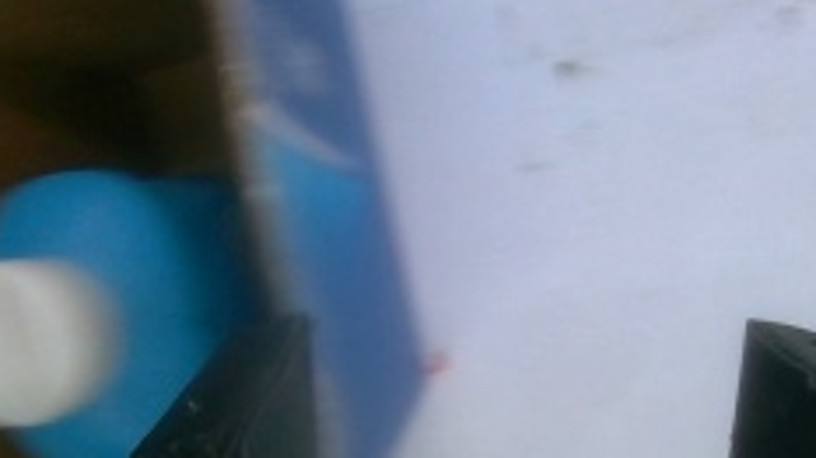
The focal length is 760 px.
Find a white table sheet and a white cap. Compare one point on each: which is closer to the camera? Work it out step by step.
White table sheet: at (758, 124), depth: about 31.0 cm
White cap: at (57, 333), depth: about 14.4 cm
Depths: 14.4 < 31.0
Closer to the camera: white cap
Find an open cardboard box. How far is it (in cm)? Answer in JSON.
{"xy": [309, 162], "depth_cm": 20.2}
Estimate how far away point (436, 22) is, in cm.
31.1
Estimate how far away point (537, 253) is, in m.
0.327
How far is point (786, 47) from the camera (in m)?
0.304
